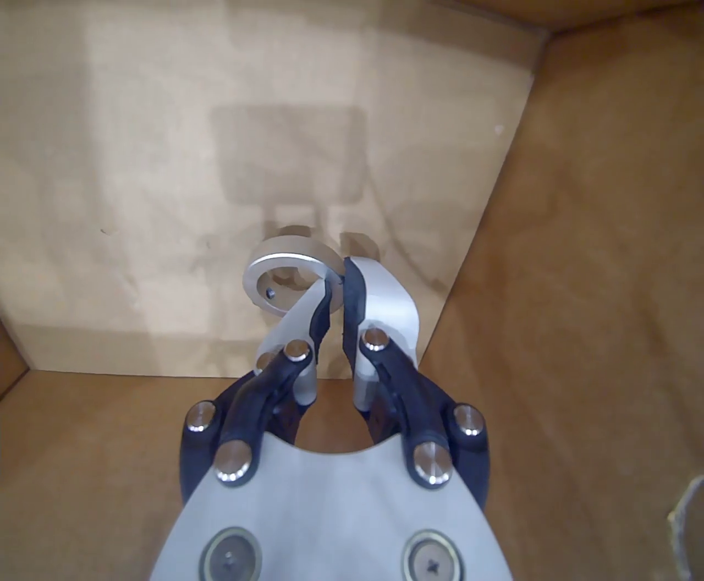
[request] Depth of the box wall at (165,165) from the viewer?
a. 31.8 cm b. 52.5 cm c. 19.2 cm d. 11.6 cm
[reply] d
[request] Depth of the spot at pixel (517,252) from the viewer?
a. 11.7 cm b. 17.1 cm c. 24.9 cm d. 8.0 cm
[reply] a
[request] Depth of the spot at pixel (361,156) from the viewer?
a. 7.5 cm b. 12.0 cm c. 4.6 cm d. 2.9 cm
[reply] b
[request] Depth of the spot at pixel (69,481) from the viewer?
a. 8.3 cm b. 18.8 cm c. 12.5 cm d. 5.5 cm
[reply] c
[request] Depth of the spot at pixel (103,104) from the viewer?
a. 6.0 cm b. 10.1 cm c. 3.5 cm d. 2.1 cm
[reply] b
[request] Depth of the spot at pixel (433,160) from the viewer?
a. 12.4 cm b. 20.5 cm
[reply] a
